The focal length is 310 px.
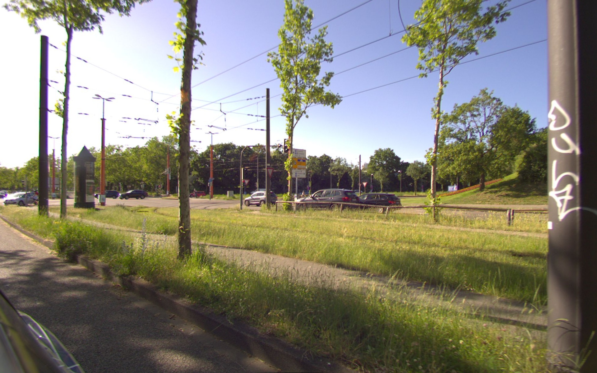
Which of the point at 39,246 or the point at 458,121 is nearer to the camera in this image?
the point at 39,246

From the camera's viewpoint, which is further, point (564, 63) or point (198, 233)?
point (198, 233)

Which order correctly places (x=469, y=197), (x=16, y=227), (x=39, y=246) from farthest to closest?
(x=469, y=197) > (x=16, y=227) > (x=39, y=246)

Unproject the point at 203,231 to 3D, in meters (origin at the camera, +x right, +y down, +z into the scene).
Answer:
(-2.84, 1.40, 9.76)

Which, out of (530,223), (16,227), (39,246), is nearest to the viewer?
(39,246)

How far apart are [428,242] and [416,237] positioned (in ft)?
2.46

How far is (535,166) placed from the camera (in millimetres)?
32678

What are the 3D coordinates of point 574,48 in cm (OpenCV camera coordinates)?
(178, -84, 197)

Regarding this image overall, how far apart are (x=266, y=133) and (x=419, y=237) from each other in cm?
1475

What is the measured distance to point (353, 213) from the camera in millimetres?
16615

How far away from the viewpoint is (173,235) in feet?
32.7

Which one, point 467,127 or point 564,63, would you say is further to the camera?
point 467,127

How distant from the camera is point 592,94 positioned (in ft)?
6.21

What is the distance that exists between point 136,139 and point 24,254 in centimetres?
1573

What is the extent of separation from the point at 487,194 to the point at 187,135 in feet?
126

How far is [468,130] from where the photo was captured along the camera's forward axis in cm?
3534

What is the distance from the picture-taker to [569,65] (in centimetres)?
198

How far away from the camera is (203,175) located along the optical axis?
78141 mm

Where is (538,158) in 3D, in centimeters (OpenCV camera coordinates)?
(2511, -268, 3185)

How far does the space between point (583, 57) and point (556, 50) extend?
0.68 ft

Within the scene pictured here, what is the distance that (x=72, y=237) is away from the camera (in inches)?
315

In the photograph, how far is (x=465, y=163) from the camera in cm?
3474

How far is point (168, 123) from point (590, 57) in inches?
206
